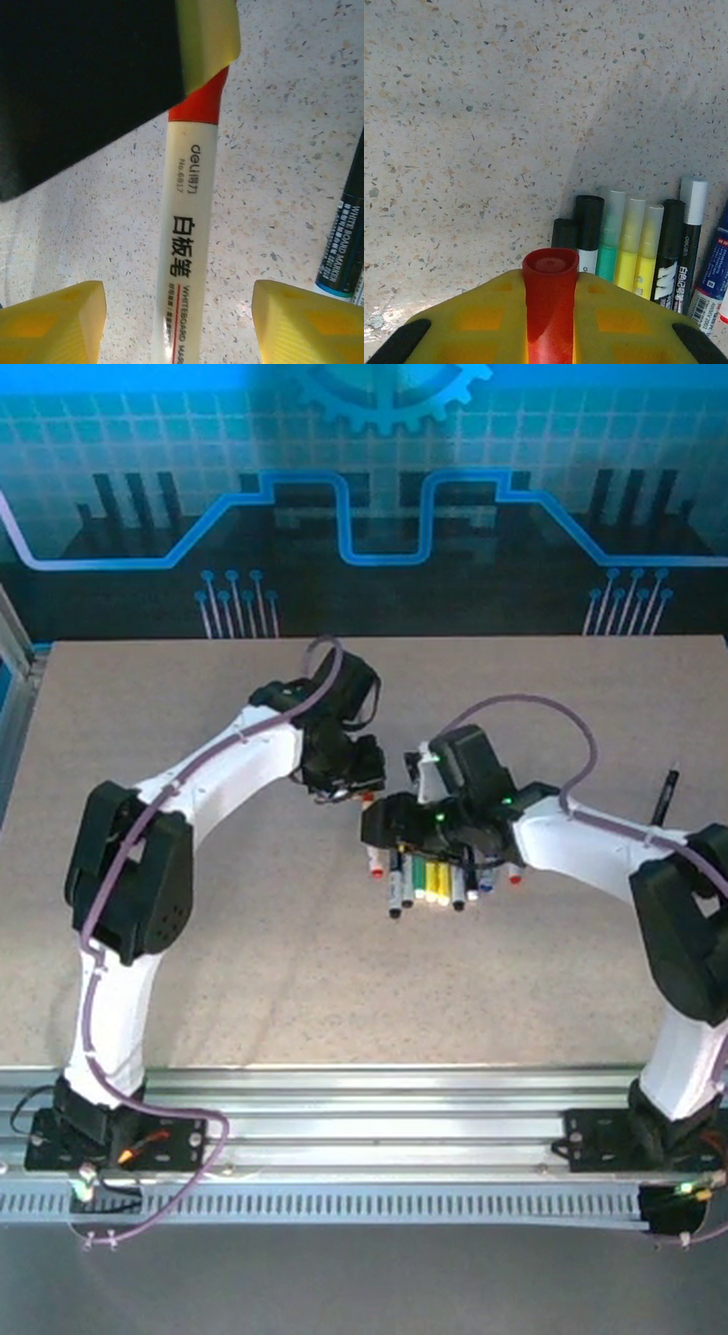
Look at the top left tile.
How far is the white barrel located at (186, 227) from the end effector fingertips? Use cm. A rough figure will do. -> 2 cm
